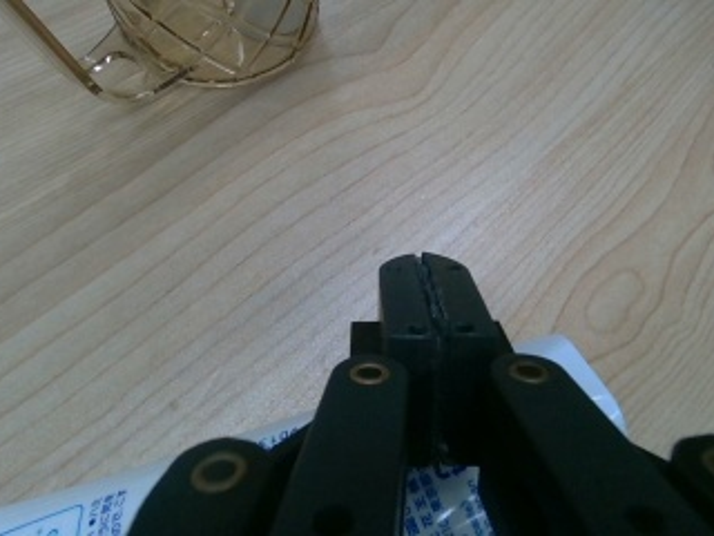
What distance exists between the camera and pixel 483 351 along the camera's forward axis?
3.06 inches

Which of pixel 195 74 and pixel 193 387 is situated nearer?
pixel 193 387

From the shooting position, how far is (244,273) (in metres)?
0.143

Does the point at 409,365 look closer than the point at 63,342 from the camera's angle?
Yes

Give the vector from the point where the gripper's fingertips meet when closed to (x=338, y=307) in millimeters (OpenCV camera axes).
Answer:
(-18, 9, 28)

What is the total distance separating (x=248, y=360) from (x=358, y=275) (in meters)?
0.039

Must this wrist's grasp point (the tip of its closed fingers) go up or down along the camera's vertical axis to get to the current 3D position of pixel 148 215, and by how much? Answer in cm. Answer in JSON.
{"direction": "up", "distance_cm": 1.8}

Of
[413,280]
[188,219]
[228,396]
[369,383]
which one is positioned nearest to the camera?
[369,383]

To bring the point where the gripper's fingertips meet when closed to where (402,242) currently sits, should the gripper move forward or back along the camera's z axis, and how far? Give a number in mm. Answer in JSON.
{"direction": "forward", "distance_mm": 37}

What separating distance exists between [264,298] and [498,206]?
0.079 meters

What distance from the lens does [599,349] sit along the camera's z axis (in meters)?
0.136

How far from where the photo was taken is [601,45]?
0.184 meters

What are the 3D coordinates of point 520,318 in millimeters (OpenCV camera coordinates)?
(48, 15, 139)

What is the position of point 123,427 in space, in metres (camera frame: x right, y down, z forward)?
(-0.060, 0.041, 0.125)

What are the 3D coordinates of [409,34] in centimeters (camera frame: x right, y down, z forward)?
(2.0, -8.8, 18.3)

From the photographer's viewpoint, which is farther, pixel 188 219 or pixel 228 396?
pixel 188 219

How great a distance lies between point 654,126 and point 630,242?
5.0 centimetres

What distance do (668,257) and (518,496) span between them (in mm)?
118

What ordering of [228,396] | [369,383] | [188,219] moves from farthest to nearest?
1. [188,219]
2. [228,396]
3. [369,383]

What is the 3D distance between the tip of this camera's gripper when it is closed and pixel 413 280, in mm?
17

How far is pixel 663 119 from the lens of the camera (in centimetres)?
17.0

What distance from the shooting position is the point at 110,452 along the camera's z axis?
0.123 meters

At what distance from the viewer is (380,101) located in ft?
0.556

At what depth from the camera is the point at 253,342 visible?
135 mm

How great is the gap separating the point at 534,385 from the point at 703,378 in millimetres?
99

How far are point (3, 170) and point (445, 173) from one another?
0.461ft

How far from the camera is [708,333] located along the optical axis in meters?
0.139
